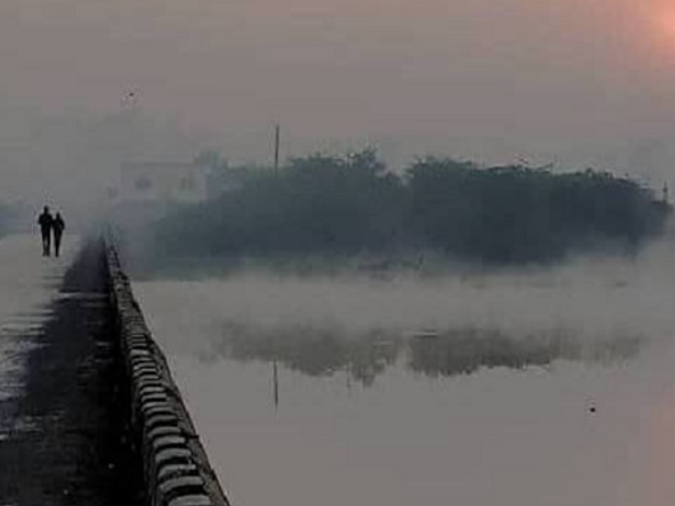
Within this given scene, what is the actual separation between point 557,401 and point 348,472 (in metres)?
6.57

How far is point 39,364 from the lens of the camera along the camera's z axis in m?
18.6

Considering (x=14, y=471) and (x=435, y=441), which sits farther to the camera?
(x=435, y=441)

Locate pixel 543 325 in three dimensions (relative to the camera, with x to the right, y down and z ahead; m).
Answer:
(5.75, 2.02, 39.71)

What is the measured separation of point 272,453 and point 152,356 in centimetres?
531

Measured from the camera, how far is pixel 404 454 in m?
19.8

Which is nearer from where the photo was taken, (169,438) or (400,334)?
(169,438)

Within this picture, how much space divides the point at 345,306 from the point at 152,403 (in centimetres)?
3739

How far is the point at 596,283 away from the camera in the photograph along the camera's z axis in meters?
63.3

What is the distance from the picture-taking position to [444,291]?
58499mm

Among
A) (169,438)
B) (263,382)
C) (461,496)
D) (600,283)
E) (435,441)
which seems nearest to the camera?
(169,438)

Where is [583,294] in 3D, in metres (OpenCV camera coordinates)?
(9.50, 1.63, 55.00)

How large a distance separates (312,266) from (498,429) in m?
56.5

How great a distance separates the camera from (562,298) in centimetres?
5249

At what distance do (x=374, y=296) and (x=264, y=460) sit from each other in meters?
35.6

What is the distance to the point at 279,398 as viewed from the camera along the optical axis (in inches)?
1025

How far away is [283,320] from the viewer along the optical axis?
42836 mm

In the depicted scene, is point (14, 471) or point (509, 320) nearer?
point (14, 471)

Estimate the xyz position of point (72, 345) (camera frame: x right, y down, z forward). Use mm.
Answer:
(-3810, 1334, 20834)

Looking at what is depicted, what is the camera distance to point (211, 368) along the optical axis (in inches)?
1200

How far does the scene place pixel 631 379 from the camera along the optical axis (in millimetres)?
27447

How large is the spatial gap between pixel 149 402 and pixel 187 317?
3296 centimetres

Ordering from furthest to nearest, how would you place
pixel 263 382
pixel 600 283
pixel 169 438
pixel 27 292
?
1. pixel 600 283
2. pixel 27 292
3. pixel 263 382
4. pixel 169 438
